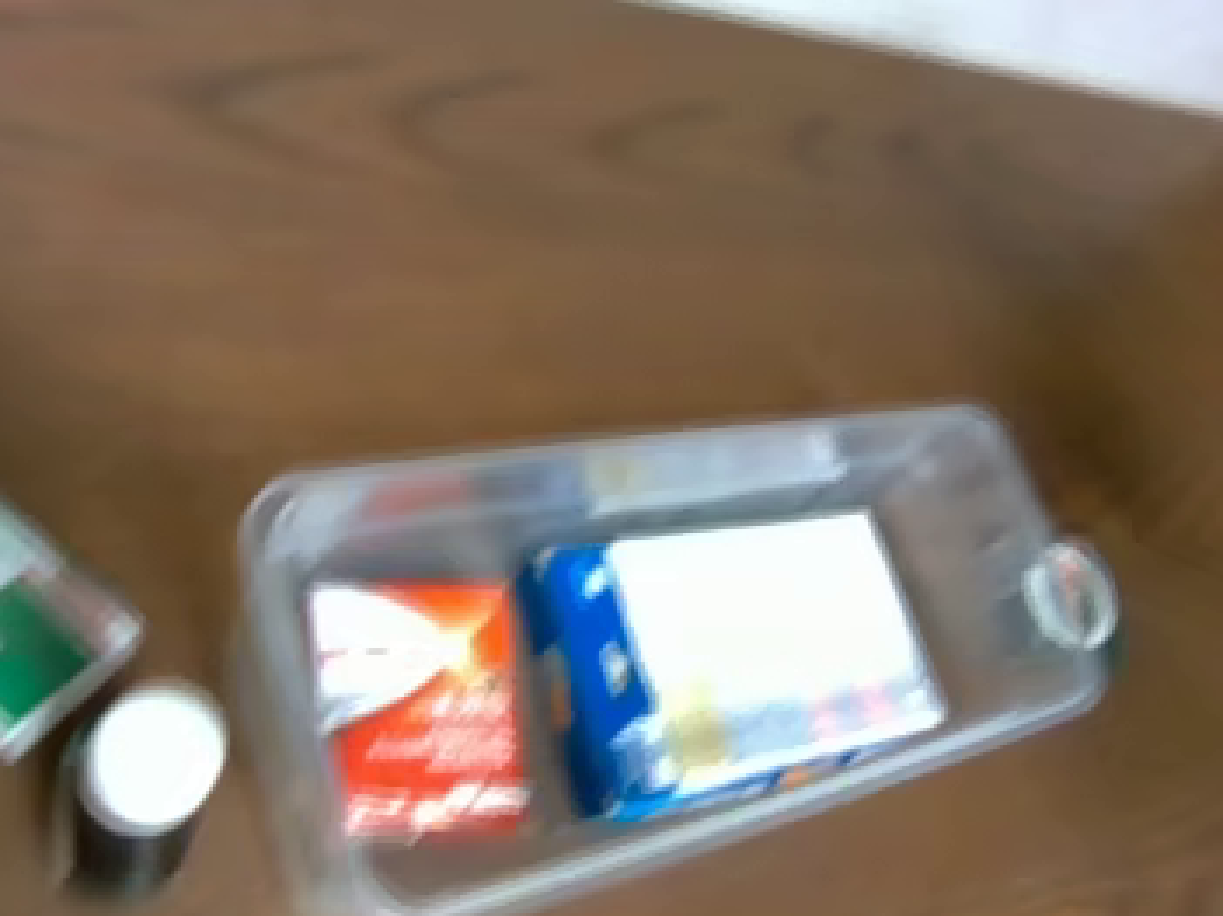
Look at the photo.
Operator: Mirror this picture across its vertical midline: is the white cap at (158, 736) now right or left of centre?
Robot: Right
Operator: Does the white cap at (158, 736) appear somewhere other than left of the photo's centre?
Robot: No
